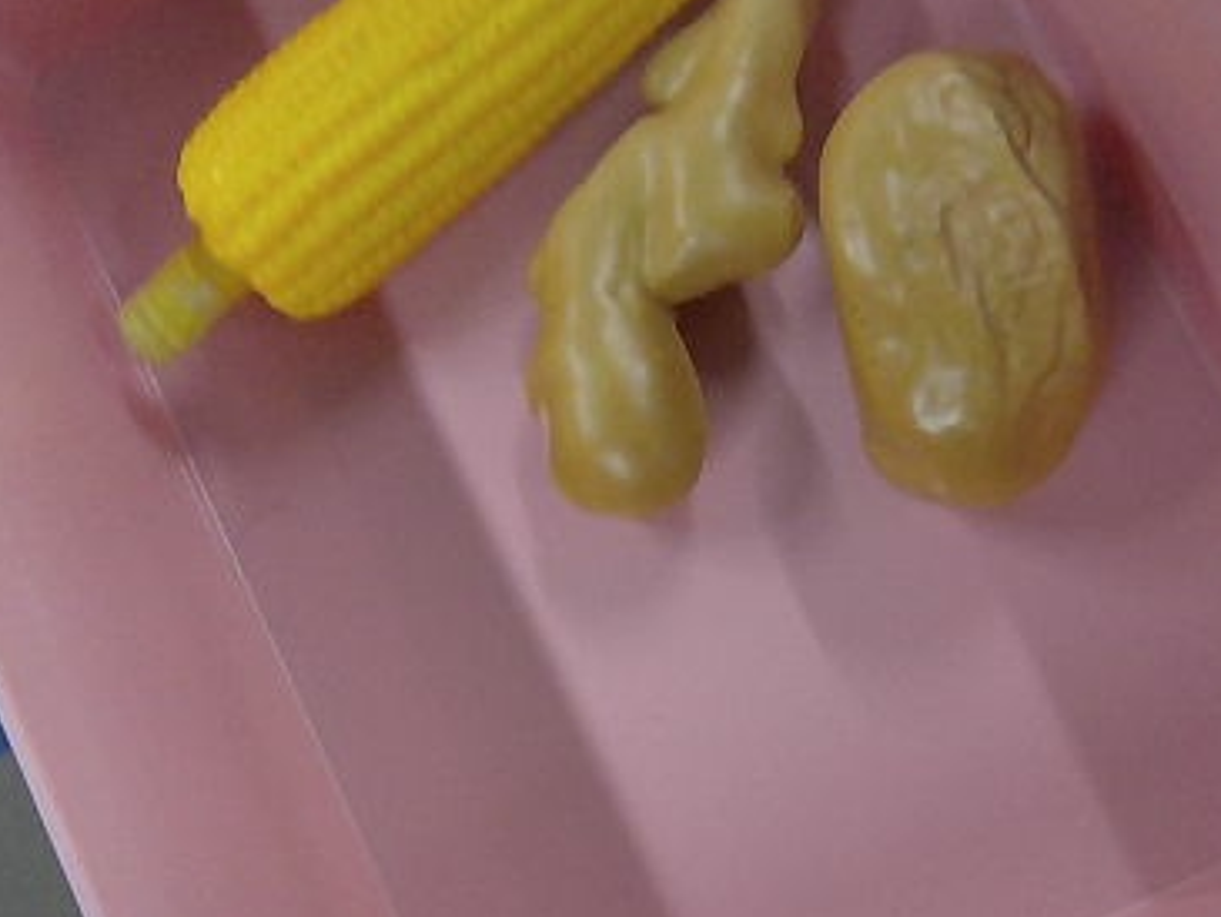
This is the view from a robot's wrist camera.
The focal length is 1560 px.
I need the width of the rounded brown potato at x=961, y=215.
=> 0.050 metres
